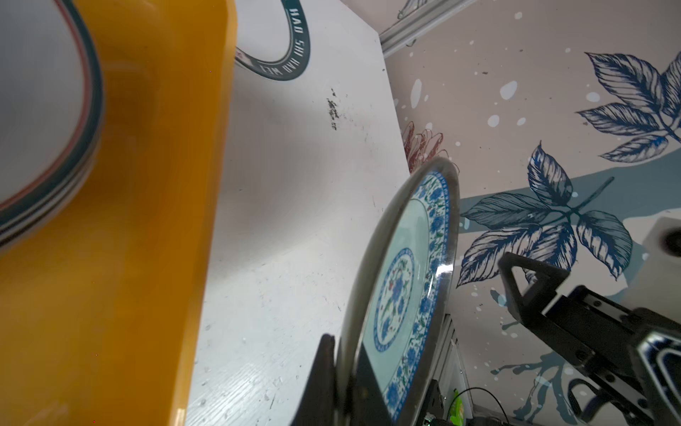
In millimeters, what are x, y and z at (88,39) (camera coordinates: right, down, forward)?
(-144, -90, 137)

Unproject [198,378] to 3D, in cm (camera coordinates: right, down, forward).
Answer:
(-10.5, 12.0, 17.9)

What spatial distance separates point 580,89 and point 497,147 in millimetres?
157

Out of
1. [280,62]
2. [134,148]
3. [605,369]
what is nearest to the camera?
[134,148]

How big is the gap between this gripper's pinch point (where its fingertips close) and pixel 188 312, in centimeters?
7.8

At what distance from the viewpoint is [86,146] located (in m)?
0.130

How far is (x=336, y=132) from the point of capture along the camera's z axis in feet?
1.236

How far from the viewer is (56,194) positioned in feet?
0.391

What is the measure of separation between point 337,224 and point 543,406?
71.8cm

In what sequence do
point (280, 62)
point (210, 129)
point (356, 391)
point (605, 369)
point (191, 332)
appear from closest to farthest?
point (356, 391) → point (191, 332) → point (210, 129) → point (605, 369) → point (280, 62)

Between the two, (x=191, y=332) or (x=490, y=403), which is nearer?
(x=191, y=332)

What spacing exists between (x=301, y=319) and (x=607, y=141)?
612mm

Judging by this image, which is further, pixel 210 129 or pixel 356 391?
pixel 210 129

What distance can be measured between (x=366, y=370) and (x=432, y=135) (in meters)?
0.640

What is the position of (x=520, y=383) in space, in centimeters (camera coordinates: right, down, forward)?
(46.7, 42.3, 61.5)

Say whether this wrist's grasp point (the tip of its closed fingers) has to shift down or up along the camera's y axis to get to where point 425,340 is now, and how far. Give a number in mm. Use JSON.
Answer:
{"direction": "down", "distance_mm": 40}

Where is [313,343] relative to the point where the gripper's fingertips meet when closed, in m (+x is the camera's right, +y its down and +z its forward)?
(-0.029, 0.093, 0.177)

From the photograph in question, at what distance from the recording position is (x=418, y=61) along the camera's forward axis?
61.7 centimetres

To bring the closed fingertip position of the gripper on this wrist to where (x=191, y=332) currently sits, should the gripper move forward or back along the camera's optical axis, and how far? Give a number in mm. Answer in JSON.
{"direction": "forward", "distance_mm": 24}

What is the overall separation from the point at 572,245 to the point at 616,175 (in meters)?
0.143

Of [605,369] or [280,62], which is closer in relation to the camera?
[605,369]

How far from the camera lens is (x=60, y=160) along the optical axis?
4.74 inches

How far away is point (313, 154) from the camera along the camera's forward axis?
1.058ft

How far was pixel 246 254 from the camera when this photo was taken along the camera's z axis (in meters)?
0.226

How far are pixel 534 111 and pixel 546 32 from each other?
13.7 cm

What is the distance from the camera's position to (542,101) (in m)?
0.486

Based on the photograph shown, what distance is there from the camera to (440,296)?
0.185 metres
